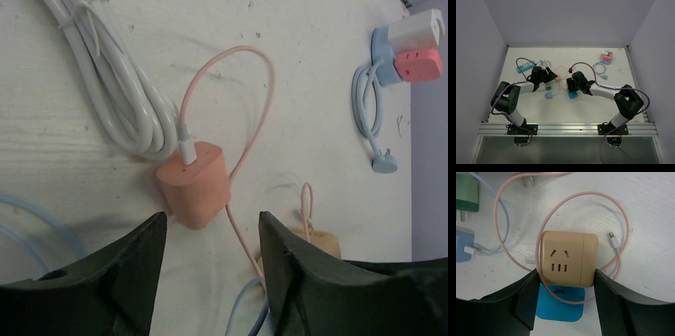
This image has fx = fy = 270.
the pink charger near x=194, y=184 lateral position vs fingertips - 0.011 m to the left
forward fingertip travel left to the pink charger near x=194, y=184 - 0.016 m
